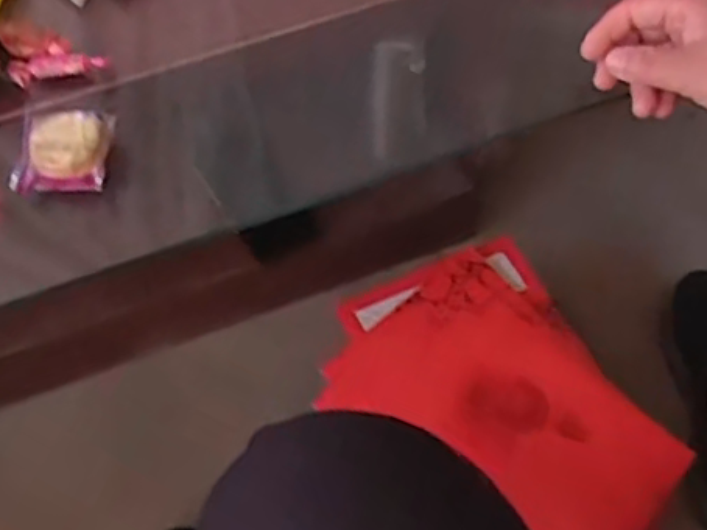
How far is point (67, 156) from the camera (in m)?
0.502
